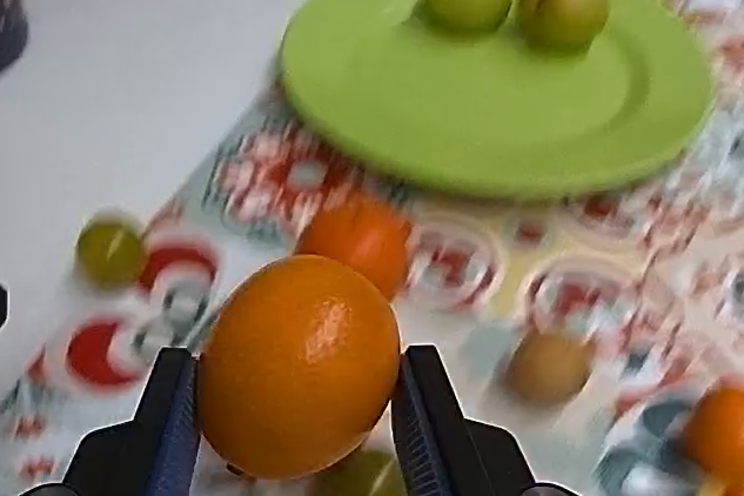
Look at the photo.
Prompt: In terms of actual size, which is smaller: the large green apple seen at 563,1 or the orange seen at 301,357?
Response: the orange

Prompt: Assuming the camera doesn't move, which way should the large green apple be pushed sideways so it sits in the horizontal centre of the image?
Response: left

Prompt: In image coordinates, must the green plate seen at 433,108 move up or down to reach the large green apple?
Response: up

